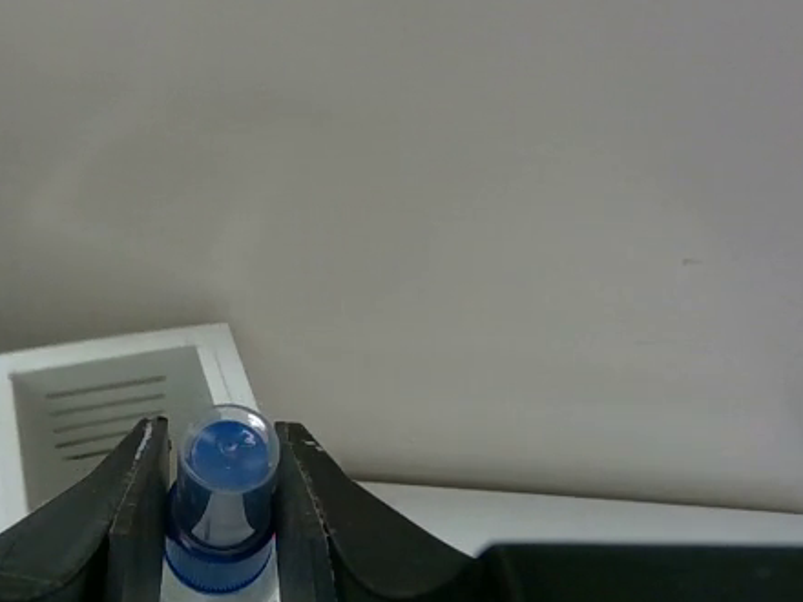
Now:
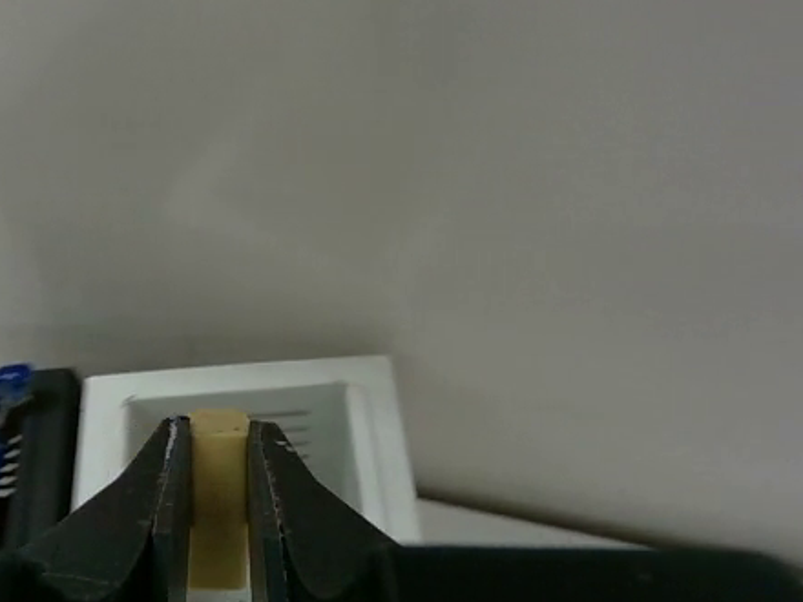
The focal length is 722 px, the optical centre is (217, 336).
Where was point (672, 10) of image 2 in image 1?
[405, 46]
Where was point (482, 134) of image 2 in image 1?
[292, 133]
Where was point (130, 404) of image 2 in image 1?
[12, 380]
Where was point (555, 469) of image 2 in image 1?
[354, 422]
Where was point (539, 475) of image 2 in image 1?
[343, 430]
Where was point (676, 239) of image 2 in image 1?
[421, 210]
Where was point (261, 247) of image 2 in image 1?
[122, 236]
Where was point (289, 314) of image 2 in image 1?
[142, 298]
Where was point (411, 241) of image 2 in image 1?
[242, 223]
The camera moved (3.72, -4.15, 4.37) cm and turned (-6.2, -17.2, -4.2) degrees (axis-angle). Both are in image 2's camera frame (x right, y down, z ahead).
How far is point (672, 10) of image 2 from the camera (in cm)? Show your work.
Same point in image 1: (405, 46)
Lens distortion: small
Without the rotation = (405, 46) rotated by (6.2, 17.2, 4.2) degrees = (714, -75)
Shift in y = -75 - 10 = -85 px
Pixels from centre = -75 - 336 = -411 px
Depth = (focal length · move down - pixels from centre · move ahead) / shift = (722 · (-4.15) - (-411) · 4.37) / (-85) = (-2996.3 - (-1796.07)) / (-85) = -1200.23 / (-85) = 14.1 cm
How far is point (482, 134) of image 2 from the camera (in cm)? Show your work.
Same point in image 1: (292, 133)
Lens distortion: small
Without the rotation = (292, 133) rotated by (6.2, 17.2, 4.2) degrees = (554, 39)
Shift in y = 39 - 134 = -95 px
Pixels from centre = 39 - 336 = -297 px
Depth = (focal length · move down - pixels from centre · move ahead) / shift = (722 · (-4.15) - (-297) · 4.37) / (-95) = (-2996.3 - (-1297.89)) / (-95) = -1698.41 / (-95) = 17.9 cm
